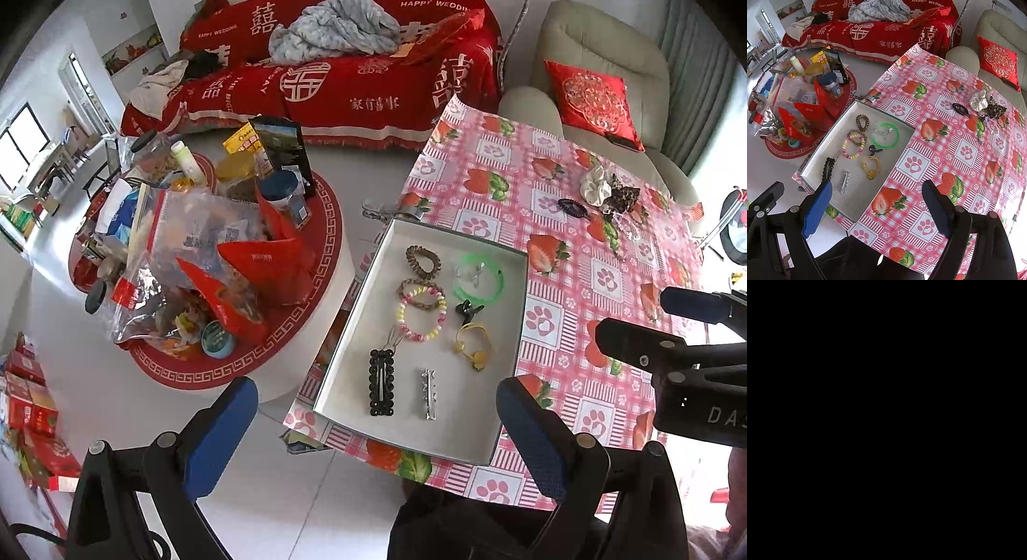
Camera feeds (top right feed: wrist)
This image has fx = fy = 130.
How far is the black beaded clip @ x=828, y=168 from where the picture was taken (centimeters)? Reply in plain English.
33.7cm, roughly.

Checking: how far is the silver clip @ x=845, y=179 from my camera right now (centimeters)? Reply in plain English.
33.0cm or so.

distance from camera to the grey tray @ x=845, y=206 (centimeters)? Reply in plain English.
About 30.4cm from the camera.

Range to the spot at pixel x=883, y=75 (centimeters)? Reply in plain English.
Somewhere near 48.9cm.

From where this photo was taken, how far away is the spot at pixel x=819, y=94 (centimeters)? Reply in plain English.
The camera is 52.5cm from the spot at pixel x=819, y=94.

How far is the spot at pixel x=812, y=110 from where the picture was taken (centimeters)? Reply in plain English.
The spot at pixel x=812, y=110 sits about 48.4cm away.

At what distance from the camera does the spot at pixel x=895, y=239 appear (centimeters)? Reply in plain English.
Roughly 27.4cm from the viewpoint.

